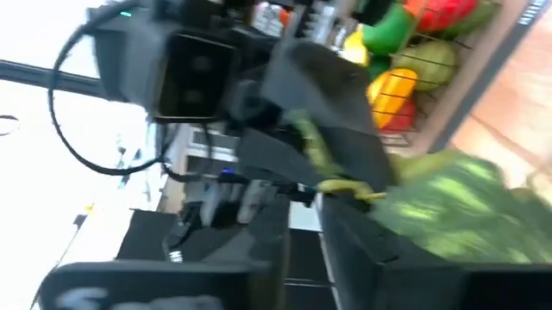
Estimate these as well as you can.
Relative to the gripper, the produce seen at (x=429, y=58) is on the right.
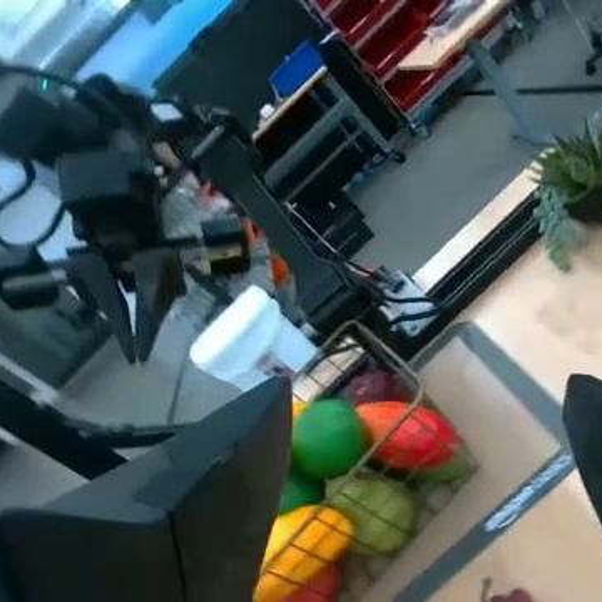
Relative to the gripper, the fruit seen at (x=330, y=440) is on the left.
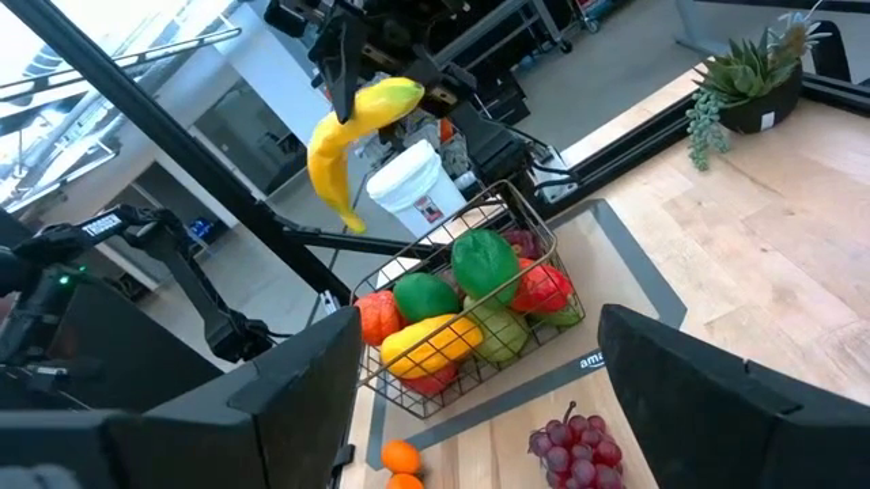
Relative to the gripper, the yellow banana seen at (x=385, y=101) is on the left.
